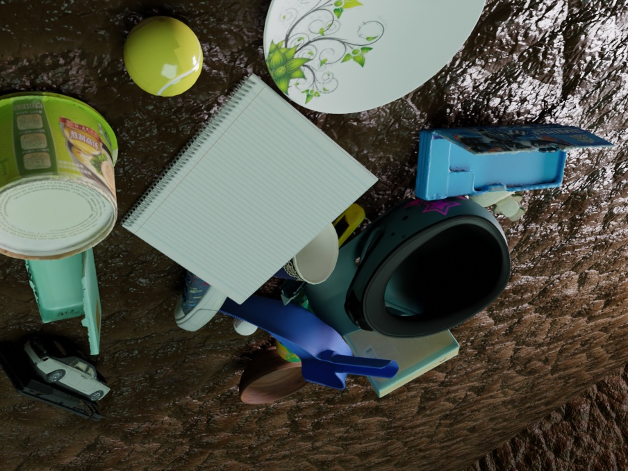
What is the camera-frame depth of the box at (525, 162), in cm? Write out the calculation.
Opposite edges: (418, 157), (613, 145)
Physical span across the view: about 25.5 cm
Apparent span = sqrt((613 - 418)^2 + (157 - 145)^2) = 195 px
Focal length: about 640 px
Depth = focal length * physical span / apparent span = 640 * 25.5 / 195 = 83.7 cm
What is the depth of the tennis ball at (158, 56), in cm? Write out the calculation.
Opposite edges: (163, 16), (163, 96)
Physical span across the view: about 6.8 cm
Apparent span = 96 - 16 = 80 px
Depth = focal length * physical span / apparent span = 640 * 6.8 / 80 = 54.4 cm
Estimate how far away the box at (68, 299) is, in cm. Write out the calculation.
Opposite edges: (73, 255), (91, 354)
Physical span across the view: about 11.8 cm
Apparent span = sqrt((91 - 73)^2 + (354 - 255)^2) = 101 px
Depth = focal length * physical span / apparent span = 640 * 11.8 / 101 = 74.8 cm
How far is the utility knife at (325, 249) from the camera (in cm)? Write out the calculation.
Opposite edges: (357, 203), (284, 304)
Physical span across the view: about 17.1 cm
Apparent span = sqrt((357 - 284)^2 + (304 - 203)^2) = 125 px
Depth = focal length * physical span / apparent span = 640 * 17.1 / 125 = 87.6 cm
